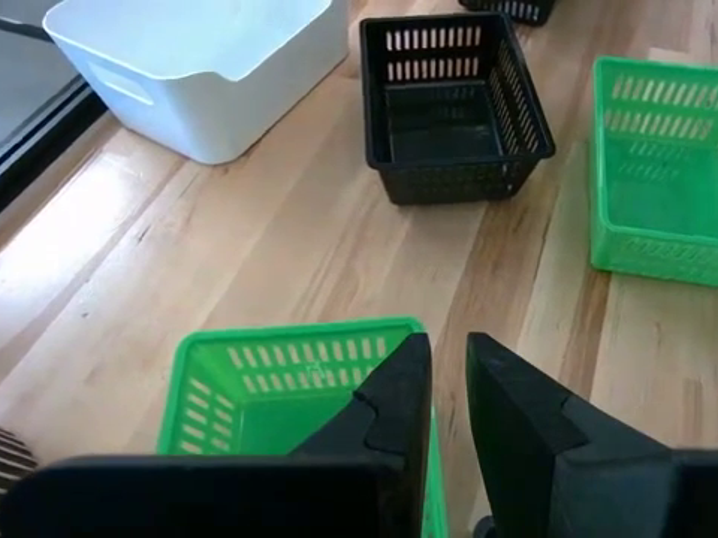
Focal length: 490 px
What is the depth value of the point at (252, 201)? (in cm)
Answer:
About 34.0cm.
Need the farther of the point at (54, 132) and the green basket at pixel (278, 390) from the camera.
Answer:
It would be the point at (54, 132).
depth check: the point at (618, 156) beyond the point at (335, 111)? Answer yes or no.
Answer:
No
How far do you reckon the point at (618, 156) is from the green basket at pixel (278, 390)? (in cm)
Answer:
Estimated: 28.0cm.
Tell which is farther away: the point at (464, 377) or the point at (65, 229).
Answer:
Farther: the point at (65, 229)
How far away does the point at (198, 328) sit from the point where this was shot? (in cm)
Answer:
29.2cm from the camera.
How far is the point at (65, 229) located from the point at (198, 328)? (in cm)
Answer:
It comes to 12.8cm.
